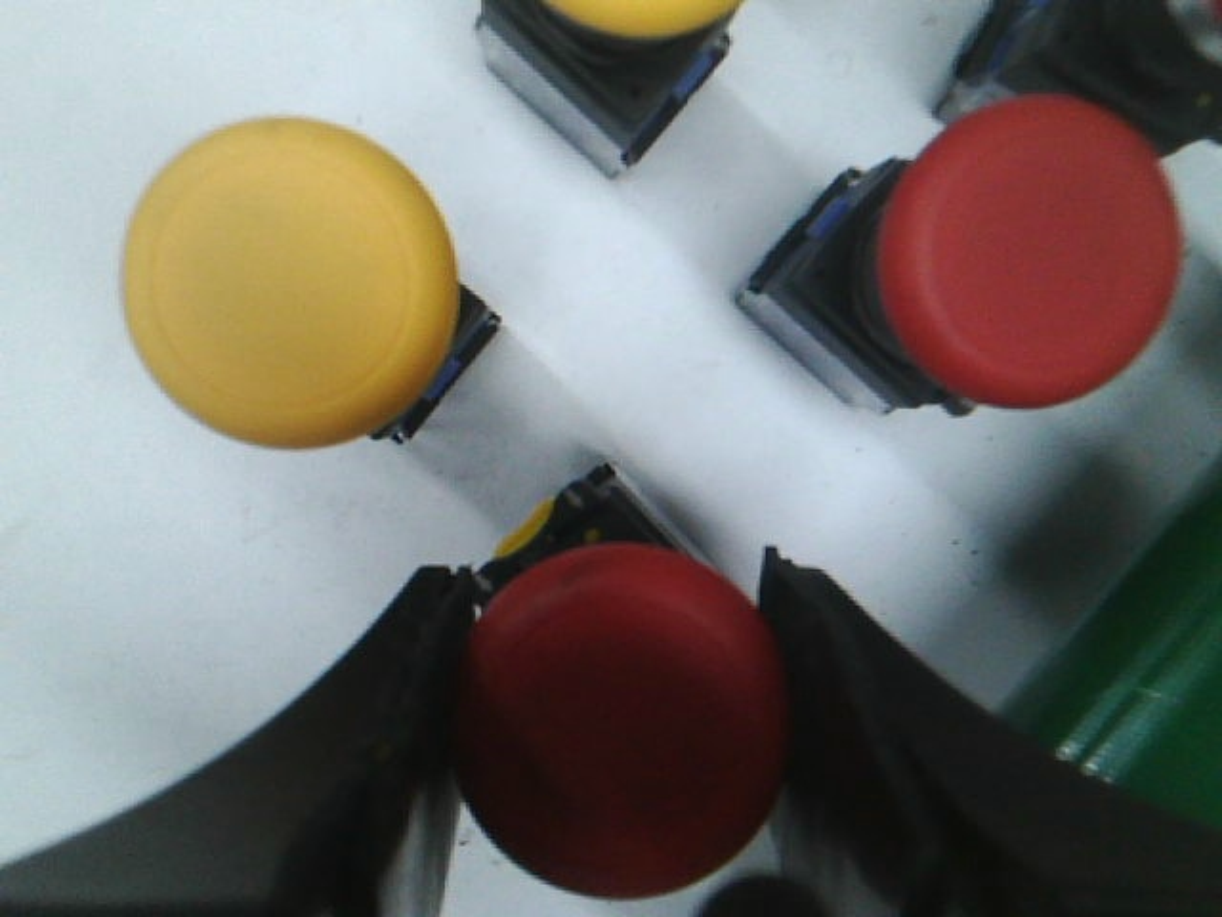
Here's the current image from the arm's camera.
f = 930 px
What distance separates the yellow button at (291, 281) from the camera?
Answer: ~10.8 cm.
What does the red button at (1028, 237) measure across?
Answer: ~3.7 cm.
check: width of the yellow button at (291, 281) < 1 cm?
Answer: No.
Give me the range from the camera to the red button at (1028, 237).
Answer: ~11.6 cm.
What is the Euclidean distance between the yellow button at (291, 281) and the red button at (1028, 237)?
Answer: ~8.8 cm.
